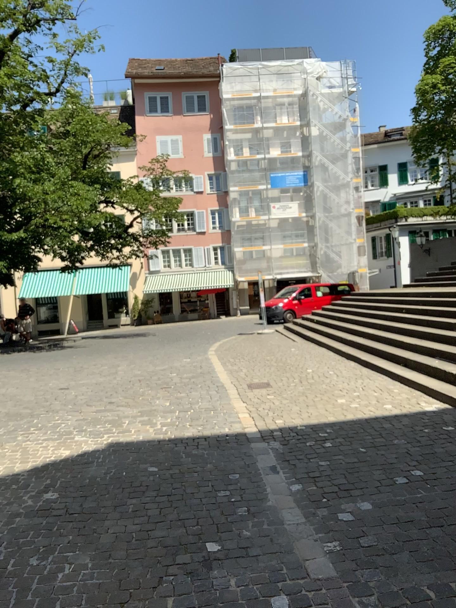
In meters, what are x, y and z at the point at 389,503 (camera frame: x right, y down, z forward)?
(1.05, 1.31, 3.33)

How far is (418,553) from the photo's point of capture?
2.71 metres

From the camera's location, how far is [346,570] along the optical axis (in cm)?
262

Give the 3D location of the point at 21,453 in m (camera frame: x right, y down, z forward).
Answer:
(-1.94, 1.42, 4.78)

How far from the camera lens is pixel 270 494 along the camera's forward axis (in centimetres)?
364

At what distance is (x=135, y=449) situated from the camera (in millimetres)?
4809

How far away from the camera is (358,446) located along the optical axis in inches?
176

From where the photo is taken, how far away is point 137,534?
3156 mm

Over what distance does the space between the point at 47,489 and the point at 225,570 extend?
1818 mm

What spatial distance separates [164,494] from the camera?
12.3 ft

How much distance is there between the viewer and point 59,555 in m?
2.93

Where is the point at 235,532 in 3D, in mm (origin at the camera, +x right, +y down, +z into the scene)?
(38, 1402, 3117)

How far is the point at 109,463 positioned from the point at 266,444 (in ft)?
4.67

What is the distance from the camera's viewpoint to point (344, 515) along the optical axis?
10.6ft
